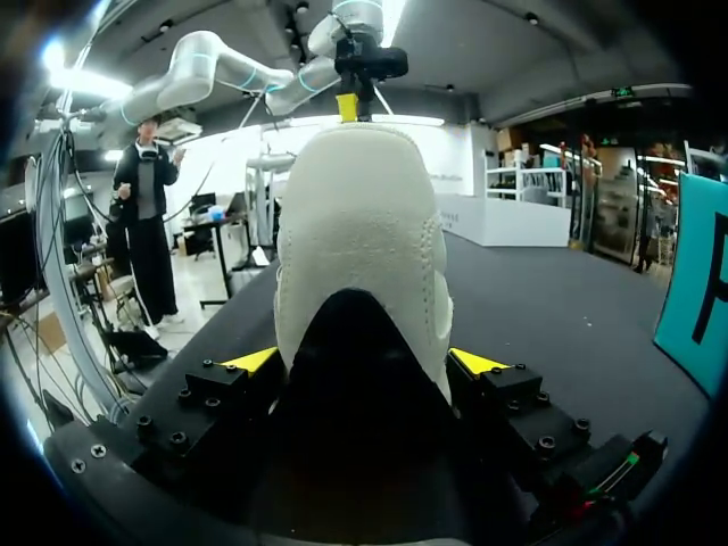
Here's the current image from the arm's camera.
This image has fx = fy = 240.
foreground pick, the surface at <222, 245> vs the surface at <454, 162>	the surface at <222, 245>
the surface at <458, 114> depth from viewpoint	4.02 metres
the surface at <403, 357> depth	0.06 metres
